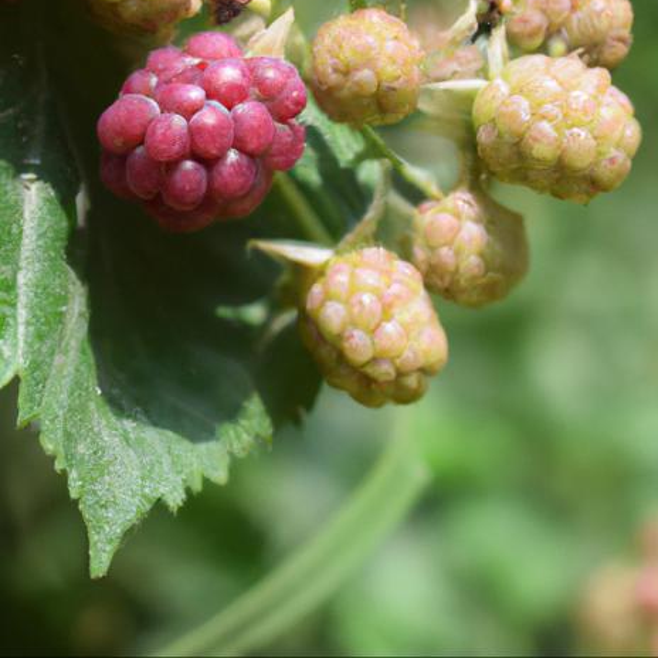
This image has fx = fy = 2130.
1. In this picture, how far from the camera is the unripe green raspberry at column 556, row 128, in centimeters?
17.7
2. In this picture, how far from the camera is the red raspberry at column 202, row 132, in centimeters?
17.2
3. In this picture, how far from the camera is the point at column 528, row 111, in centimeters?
17.7
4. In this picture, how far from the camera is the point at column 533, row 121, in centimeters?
17.7
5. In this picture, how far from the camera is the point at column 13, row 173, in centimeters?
18.4
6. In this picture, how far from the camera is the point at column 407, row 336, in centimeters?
18.1
